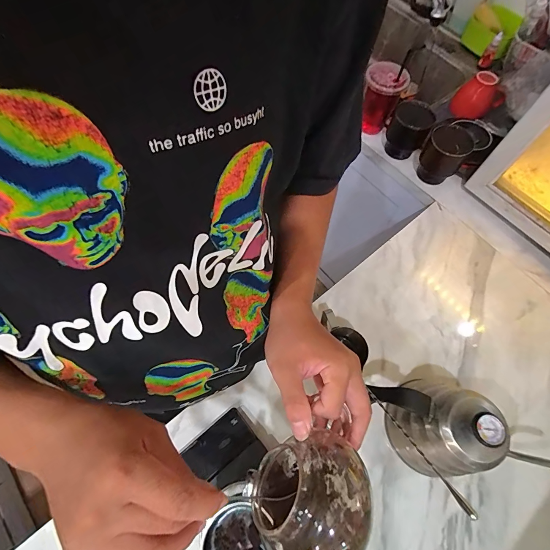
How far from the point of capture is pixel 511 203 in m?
0.60

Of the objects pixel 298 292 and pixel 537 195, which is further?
pixel 537 195

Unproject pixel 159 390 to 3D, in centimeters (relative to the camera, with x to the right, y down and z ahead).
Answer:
(-11.6, 11.6, 31.8)

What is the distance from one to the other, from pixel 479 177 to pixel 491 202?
55 millimetres

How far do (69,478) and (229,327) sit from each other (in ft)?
0.53

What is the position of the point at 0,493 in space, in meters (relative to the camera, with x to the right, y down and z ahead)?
(-0.894, 0.710, 1.031)

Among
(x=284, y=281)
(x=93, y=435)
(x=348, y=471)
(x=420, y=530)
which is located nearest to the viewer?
(x=93, y=435)

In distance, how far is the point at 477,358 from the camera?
1.744 ft

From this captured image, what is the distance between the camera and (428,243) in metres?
0.63

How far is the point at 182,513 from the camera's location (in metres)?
0.20

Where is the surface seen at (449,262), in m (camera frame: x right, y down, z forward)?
(0.333, -0.024, 0.604)

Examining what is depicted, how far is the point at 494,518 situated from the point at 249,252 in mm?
518

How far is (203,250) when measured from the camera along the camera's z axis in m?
0.25

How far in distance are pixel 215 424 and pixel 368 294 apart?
1.117 feet

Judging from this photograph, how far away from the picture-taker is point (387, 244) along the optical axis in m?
0.62

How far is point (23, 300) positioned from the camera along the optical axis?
0.19 m

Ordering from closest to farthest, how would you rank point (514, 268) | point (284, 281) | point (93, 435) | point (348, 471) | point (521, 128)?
point (93, 435) < point (348, 471) < point (284, 281) < point (521, 128) < point (514, 268)

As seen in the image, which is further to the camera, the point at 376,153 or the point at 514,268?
the point at 376,153

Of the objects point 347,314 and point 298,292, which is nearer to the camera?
point 298,292

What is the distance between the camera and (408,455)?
45.3cm

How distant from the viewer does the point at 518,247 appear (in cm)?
62.2

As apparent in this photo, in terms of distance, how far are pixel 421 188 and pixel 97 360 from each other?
68.2 centimetres

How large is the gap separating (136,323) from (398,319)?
1.520ft
